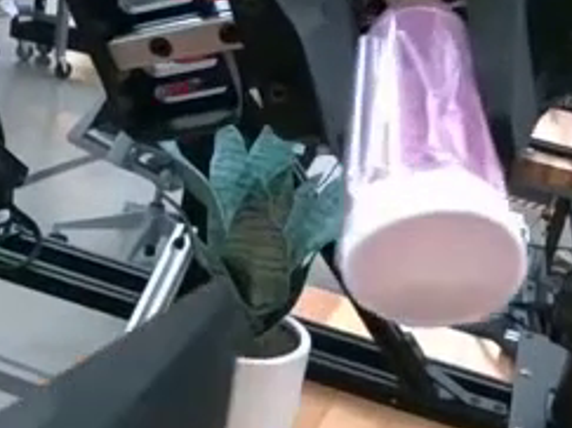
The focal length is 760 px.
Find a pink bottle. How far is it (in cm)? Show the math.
Position in the image: (424, 168)
Edges: (347, 165), (502, 165)
Span in the image = 502 - 347 = 155 px
True span ~ 2.5 cm
Distance = focal length * true span / span in the image = 760 * 2.5 / 155 = 12.3 cm
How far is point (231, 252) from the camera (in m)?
0.527
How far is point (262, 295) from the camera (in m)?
0.544
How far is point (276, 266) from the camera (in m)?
0.531
